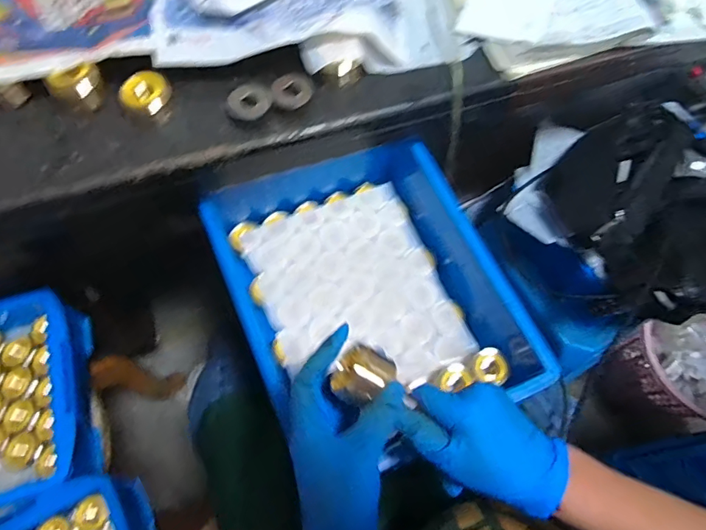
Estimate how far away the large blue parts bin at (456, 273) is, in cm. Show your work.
Endpoints: (419, 141), (516, 401)
Actual span ≈ 31.2 cm
Span in pixels = √((516 − 419)² + (401 − 141)²) = 278 px
Focal length ≈ 460 px
Distance from the camera = focal length × actual span / span in pixels = 460 × 31.2 / 278 = 51.6 cm
